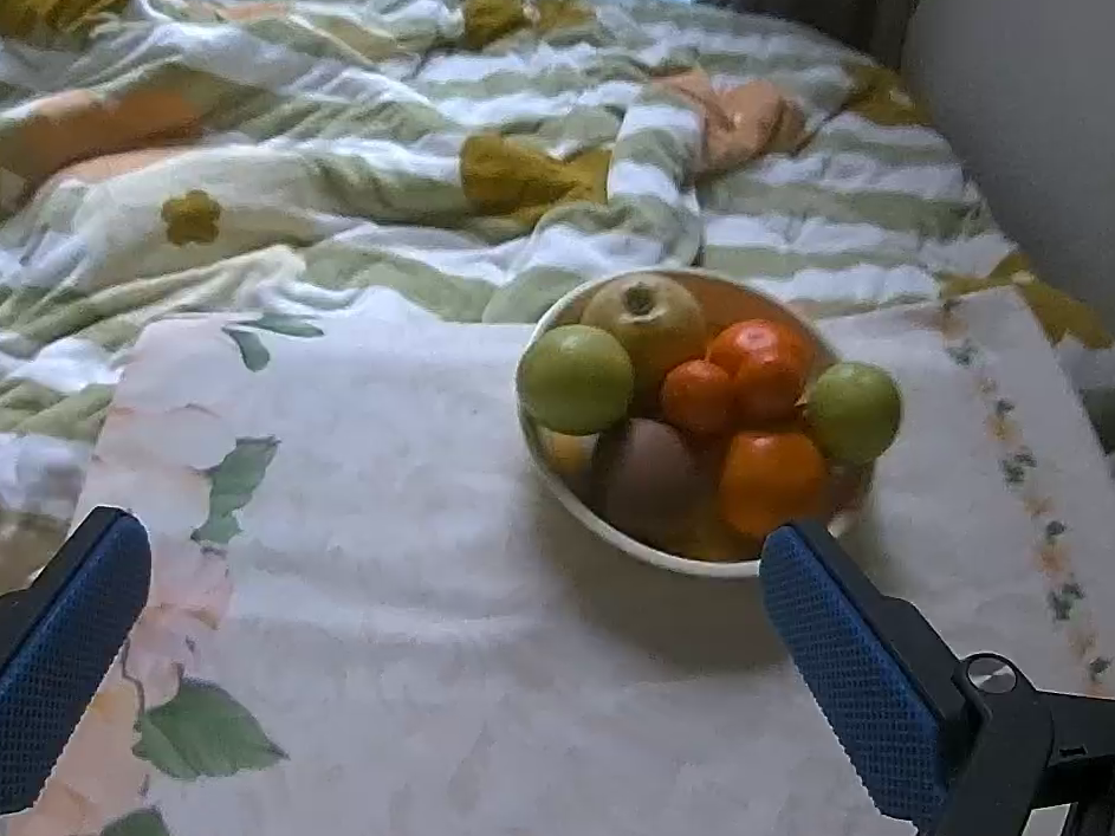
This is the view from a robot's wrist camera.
Is the green apple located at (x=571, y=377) narrow enough for the robot's fingers, which open to 5in? (yes/no)
yes
Does the fruit bowl located at (x=730, y=303) have to shift right or left so it's in the horizontal middle of the photo?
left
